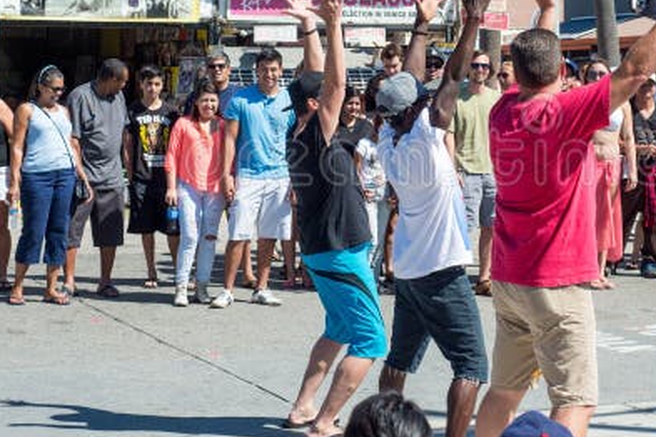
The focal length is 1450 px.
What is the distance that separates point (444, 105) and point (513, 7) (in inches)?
1368

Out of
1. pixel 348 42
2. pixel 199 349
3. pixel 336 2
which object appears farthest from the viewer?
pixel 348 42

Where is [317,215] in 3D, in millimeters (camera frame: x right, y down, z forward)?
(-48, -13, 7116)

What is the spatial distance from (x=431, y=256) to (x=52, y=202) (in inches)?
215

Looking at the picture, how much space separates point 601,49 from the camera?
785 inches

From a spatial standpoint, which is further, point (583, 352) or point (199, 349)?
point (199, 349)

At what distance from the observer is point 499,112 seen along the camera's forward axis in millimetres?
5767

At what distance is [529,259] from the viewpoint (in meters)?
5.67

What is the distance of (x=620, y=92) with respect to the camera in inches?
208

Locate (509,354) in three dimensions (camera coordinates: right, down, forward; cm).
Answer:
(74, 55, 588)

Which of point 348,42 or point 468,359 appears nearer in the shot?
point 468,359

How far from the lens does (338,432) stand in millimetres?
7210

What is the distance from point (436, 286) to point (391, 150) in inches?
25.3

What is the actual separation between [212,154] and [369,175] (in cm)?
126

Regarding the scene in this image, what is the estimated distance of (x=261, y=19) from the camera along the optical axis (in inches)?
731

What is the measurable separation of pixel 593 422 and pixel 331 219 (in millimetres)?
1800

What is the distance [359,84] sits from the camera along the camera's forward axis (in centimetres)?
2022

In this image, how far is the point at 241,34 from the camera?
65.0ft

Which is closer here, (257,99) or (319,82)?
(319,82)

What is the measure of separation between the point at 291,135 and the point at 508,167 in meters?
1.87

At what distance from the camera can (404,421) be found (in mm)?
3605

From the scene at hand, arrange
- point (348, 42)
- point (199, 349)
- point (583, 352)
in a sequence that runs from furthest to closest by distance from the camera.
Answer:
point (348, 42), point (199, 349), point (583, 352)

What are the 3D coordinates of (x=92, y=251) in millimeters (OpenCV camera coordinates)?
(-2316, 315, 14629)
